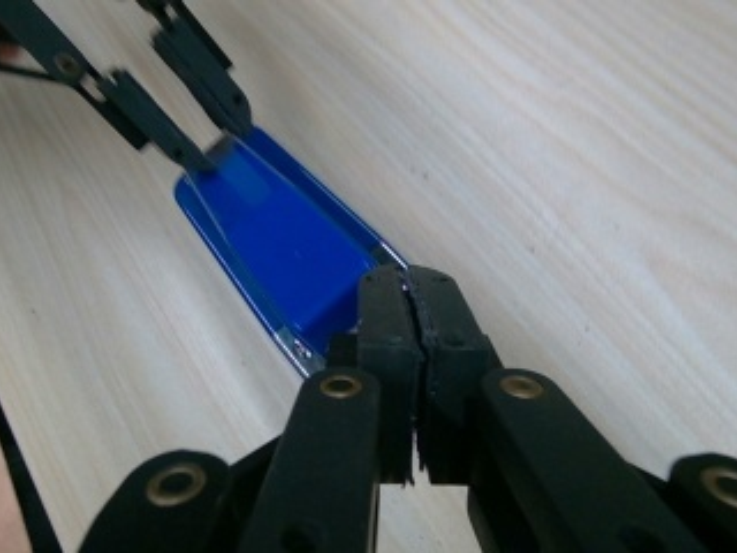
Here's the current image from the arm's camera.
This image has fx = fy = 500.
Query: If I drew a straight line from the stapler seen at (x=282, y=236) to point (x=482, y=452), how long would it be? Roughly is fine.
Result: 13 centimeters
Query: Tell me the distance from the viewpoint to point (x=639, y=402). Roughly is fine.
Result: Somewhere near 17 centimeters.
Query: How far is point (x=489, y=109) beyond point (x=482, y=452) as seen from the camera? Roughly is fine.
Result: By about 14 centimeters.
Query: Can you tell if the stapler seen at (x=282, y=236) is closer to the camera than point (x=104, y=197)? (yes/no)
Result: Yes
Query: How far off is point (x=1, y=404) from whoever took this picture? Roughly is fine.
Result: Roughly 21 centimeters.
